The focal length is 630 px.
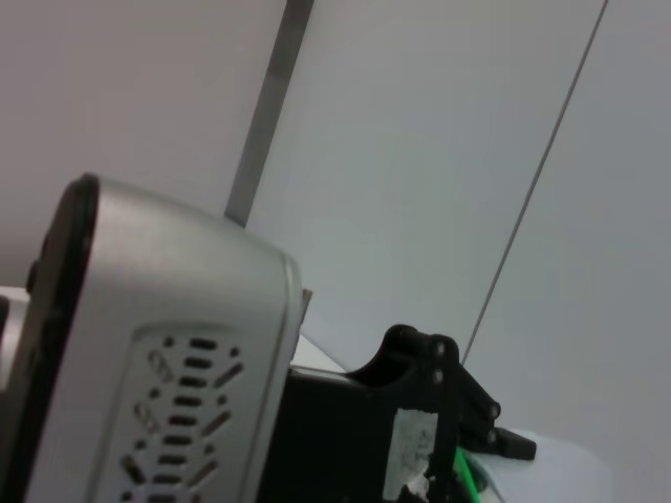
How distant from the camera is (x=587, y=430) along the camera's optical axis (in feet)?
1.664

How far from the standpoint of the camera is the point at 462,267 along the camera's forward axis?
0.613 m

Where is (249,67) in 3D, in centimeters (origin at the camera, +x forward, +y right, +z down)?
(86.6, -12.7, -25.2)

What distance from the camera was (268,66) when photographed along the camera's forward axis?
883 mm

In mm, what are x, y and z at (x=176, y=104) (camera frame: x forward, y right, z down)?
(808, -210, -188)

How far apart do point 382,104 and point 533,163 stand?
0.748 ft

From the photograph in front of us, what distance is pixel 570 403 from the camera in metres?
0.520

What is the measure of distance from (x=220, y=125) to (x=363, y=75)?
21.9 cm

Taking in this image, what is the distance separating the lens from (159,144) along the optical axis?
0.810 meters

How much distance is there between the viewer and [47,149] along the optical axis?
0.724 meters

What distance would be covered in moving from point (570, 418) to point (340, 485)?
1.295 ft

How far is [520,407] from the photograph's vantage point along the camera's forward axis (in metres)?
0.556

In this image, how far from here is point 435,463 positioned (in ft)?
0.663

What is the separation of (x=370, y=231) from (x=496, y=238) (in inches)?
6.90

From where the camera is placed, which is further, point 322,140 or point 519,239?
point 322,140

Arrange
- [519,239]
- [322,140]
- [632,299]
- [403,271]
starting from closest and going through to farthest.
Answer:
[632,299] < [519,239] < [403,271] < [322,140]

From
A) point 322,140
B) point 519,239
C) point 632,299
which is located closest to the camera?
point 632,299

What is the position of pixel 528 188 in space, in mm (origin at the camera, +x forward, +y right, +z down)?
(568, 166, -58)

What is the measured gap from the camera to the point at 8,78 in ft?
2.216

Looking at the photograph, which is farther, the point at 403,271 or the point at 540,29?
the point at 403,271

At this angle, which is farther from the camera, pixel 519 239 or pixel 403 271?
pixel 403 271

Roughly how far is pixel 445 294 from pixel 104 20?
482 millimetres

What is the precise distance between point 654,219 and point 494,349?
0.179 metres
